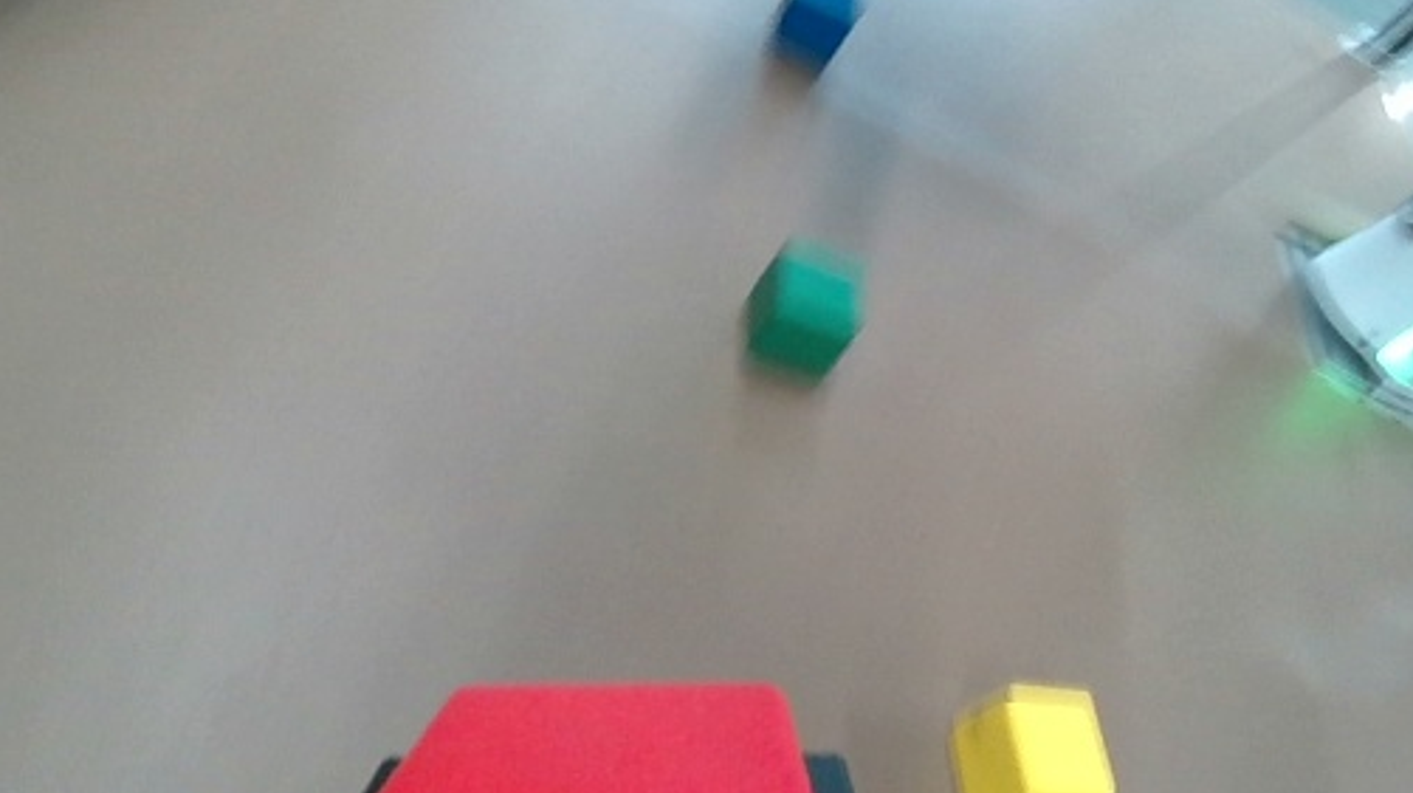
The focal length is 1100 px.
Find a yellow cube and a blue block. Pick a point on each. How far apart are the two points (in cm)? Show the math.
Yellow cube: pixel (1028, 754), depth ~ 49.1 cm
Blue block: pixel (822, 7), depth ~ 81.9 cm
Difference in the image plane ~ 45.7 cm
Depth difference = 81.9 - 49.1 = 32.8 cm
Total distance = sqrt(difference in the image plane**2 + depth difference**2) = sqrt(45.7**2 + 32.8**2) = 56.3 cm
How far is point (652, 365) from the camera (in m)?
0.600
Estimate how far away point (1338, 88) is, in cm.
135.1
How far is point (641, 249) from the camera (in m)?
0.650
